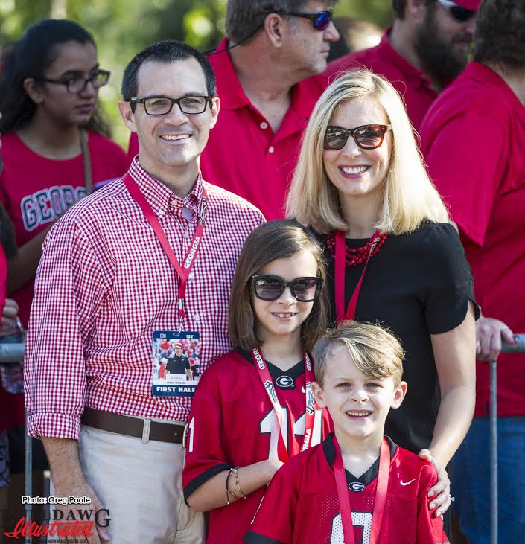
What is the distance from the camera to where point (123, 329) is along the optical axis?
7.09 meters

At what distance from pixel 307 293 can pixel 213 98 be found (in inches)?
45.4

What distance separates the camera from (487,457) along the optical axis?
27.7 ft

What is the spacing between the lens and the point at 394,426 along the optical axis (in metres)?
7.11

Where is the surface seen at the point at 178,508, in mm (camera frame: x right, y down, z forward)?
(-313, 879, 7254)

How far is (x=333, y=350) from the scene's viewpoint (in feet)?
21.2

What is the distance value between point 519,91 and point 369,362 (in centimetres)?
260

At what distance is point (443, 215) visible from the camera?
24.1 feet

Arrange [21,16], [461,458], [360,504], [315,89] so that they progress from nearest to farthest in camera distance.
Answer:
1. [360,504]
2. [461,458]
3. [315,89]
4. [21,16]

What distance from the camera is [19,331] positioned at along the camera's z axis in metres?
9.27

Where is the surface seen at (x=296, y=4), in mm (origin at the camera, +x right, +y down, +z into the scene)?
(176, -1376, 10055)

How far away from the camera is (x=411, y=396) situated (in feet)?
23.6

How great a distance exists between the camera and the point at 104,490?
23.3ft

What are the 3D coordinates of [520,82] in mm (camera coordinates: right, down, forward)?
(1136, -835, 8586)

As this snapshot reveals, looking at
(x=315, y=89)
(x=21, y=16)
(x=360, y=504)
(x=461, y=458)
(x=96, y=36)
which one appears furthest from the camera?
(x=96, y=36)

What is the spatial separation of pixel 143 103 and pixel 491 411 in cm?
196

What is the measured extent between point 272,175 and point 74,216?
2.63 meters

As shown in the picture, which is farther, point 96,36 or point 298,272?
point 96,36

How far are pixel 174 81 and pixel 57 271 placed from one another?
3.06ft

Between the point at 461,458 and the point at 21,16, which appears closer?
the point at 461,458

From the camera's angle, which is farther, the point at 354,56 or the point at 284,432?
the point at 354,56

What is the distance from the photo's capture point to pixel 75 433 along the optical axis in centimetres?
696

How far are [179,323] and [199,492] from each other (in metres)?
0.75
